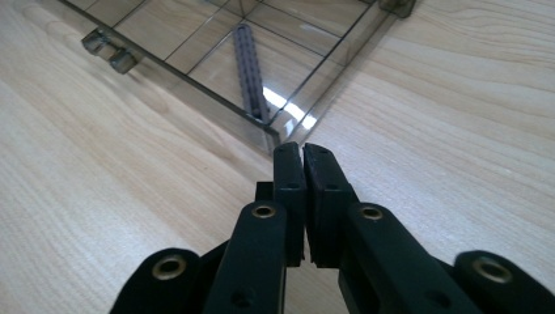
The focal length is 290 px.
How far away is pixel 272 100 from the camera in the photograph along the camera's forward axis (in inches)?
5.99

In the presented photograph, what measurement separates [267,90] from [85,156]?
0.331 feet

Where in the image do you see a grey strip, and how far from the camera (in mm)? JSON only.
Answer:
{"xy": [250, 68], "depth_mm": 157}

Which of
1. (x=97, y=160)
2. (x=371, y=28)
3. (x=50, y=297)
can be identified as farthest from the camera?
(x=371, y=28)

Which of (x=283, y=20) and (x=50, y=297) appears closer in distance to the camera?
(x=50, y=297)

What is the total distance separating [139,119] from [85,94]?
0.136 feet

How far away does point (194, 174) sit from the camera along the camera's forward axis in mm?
137

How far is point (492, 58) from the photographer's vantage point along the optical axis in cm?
15.3

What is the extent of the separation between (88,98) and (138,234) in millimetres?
91

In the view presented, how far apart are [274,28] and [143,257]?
0.476 feet

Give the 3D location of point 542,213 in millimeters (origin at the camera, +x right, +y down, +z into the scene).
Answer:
(110, 24, 117)

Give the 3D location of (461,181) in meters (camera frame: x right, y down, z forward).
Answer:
(0.082, 0.011, 0.125)

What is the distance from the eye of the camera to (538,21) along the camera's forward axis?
0.530 ft

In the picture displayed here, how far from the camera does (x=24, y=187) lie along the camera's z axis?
0.464ft

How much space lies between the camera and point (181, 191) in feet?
0.439

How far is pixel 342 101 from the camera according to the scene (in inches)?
5.84

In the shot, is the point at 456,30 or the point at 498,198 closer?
the point at 498,198

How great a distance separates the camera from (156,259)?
57mm
